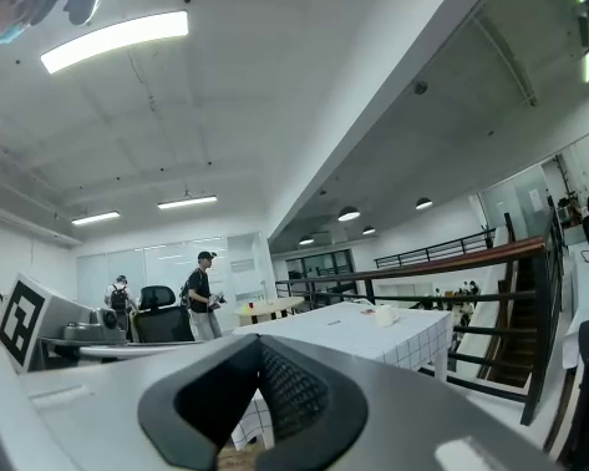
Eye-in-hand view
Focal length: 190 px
The camera sees pixel (242, 97) at a depth of 243 cm.
The camera sees pixel (192, 145) at a depth of 301 cm.
The camera sees pixel (151, 162) at a depth of 299 cm.
